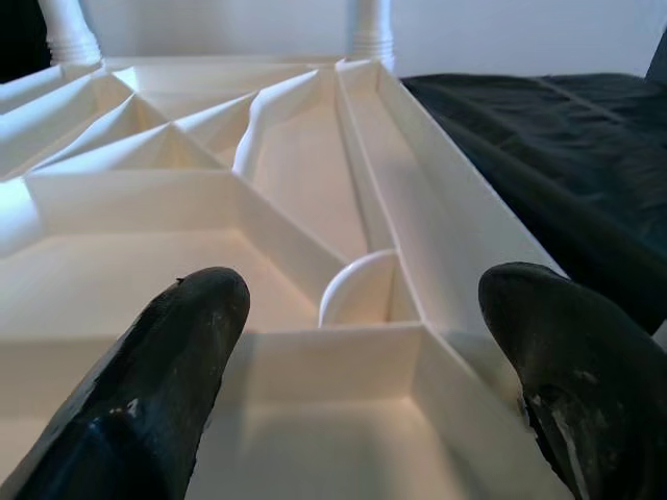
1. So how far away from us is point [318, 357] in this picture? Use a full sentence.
Point [318, 357] lies at roughly 113 mm from the camera.
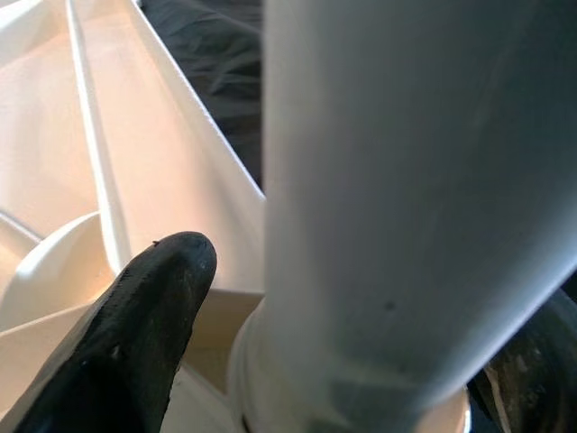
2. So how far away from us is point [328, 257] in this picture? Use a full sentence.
Point [328, 257] lies at roughly 66 mm from the camera.
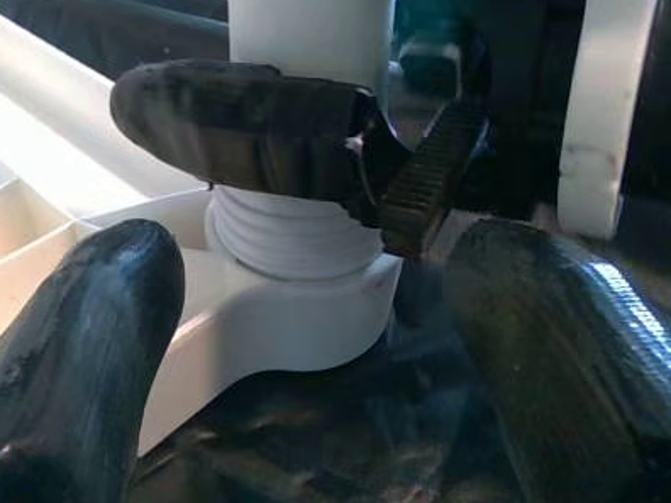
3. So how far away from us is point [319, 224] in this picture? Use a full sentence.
Point [319, 224] lies at roughly 140 mm from the camera.
